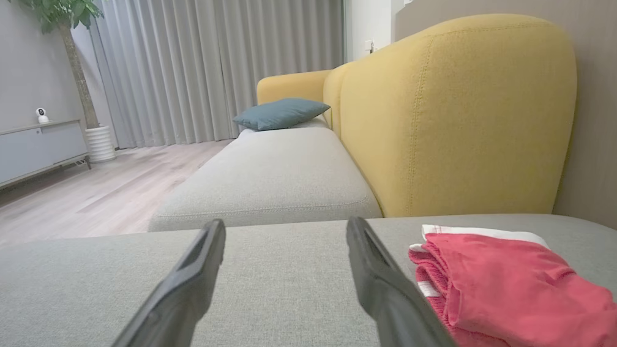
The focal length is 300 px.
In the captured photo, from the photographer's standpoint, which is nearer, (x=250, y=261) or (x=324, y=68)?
(x=250, y=261)

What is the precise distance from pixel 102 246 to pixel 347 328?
413 millimetres

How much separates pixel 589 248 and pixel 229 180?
2.282ft

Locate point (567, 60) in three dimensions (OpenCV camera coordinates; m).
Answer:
(0.429, -0.186, 0.539)

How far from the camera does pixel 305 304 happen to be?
0.933 ft

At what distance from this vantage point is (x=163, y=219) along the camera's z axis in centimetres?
66.6

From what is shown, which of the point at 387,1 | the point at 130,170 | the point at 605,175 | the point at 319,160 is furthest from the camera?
the point at 130,170

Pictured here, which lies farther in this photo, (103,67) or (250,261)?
(103,67)

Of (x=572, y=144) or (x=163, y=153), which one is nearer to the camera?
(x=572, y=144)

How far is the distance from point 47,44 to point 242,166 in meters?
3.341

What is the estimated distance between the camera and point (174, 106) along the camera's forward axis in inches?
146.79

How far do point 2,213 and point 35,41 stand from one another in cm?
188.8

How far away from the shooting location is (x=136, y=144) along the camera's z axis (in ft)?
12.589

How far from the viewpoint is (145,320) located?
62 mm

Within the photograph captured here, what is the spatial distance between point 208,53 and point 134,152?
1458 mm

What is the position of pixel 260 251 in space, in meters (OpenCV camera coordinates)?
(-0.064, 0.104, 0.389)

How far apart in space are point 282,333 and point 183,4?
4043 mm

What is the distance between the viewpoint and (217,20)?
3496 millimetres

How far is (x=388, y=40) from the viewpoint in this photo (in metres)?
1.831

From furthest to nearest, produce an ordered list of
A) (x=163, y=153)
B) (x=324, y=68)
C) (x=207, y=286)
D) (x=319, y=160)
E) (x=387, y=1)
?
(x=324, y=68), (x=163, y=153), (x=387, y=1), (x=319, y=160), (x=207, y=286)

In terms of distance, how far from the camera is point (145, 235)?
1.635 feet

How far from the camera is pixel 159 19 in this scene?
11.424ft

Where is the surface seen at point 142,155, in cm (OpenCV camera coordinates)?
(-184.9, -21.1, 325.2)
